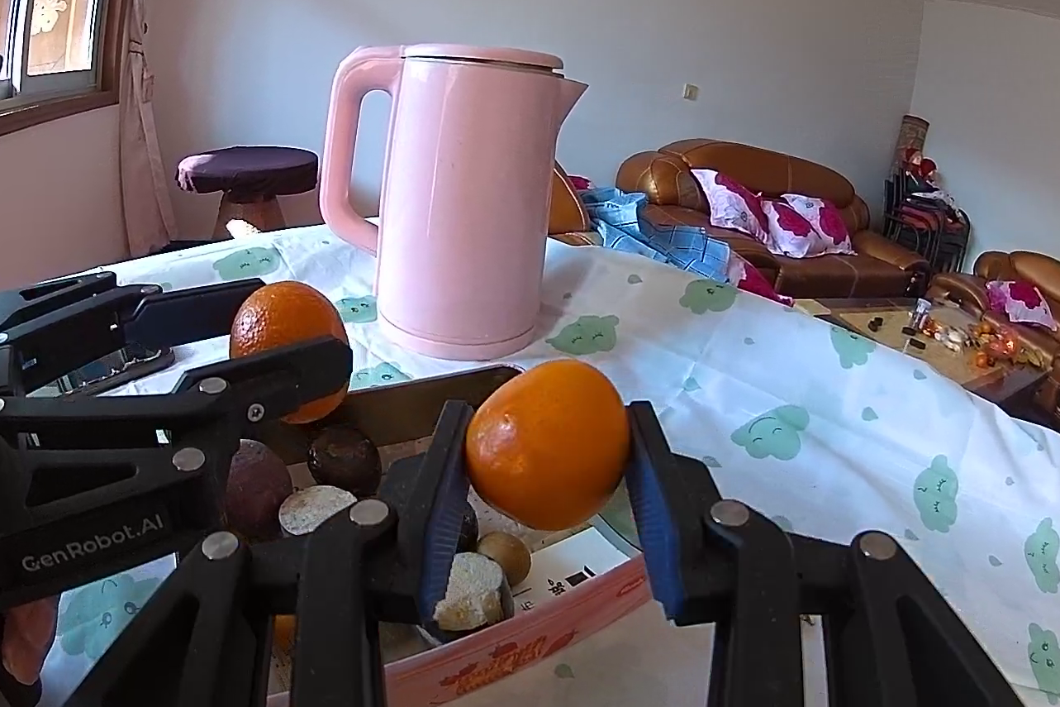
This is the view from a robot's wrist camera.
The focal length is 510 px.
Q: With a single light equally far from each, which of the pink kettle or the small orange at column 549, row 440 would shade a tinier patch of the surface behind it?
A: The small orange
Q: Which of the small orange at column 549, row 440 or the pink kettle would be the wrong answer to 'which is bigger in real life?'
A: The small orange
Q: In the OpenGL convention, where the camera looks down the negative z axis, which object has a z value nearer to zero, the small orange at column 549, row 440 or the pink kettle?
A: The small orange
